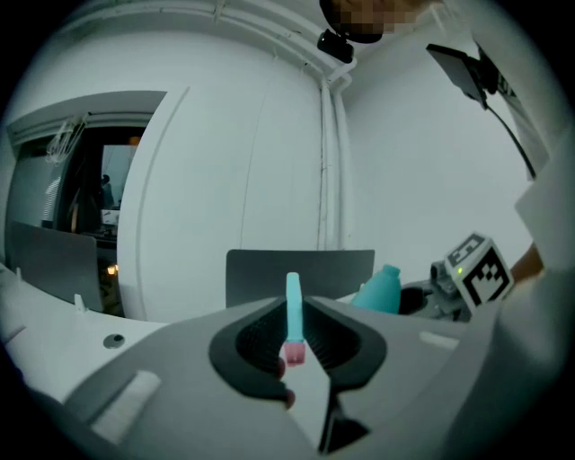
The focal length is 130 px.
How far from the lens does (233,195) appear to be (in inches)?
23.40

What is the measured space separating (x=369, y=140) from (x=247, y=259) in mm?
1322

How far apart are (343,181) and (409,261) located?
28.41 inches

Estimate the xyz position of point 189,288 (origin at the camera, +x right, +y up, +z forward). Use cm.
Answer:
(-43.3, -25.6, 47.9)

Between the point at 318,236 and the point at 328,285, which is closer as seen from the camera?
the point at 328,285

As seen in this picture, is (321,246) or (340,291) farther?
(321,246)

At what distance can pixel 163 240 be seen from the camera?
16.91 inches

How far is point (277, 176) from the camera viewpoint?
2.371ft

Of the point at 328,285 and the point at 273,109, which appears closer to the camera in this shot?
the point at 328,285

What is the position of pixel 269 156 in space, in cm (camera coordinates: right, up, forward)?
(-11.2, 40.7, 69.3)

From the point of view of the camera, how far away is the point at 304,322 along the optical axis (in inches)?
3.93

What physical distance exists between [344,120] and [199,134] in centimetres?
118.5

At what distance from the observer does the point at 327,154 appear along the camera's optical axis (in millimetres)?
843

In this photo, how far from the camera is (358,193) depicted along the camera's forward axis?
1.02 meters

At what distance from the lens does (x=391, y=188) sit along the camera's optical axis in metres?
0.81

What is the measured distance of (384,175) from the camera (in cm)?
85.0

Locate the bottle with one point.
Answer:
[382,290]

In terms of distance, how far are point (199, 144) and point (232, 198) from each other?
30.8cm
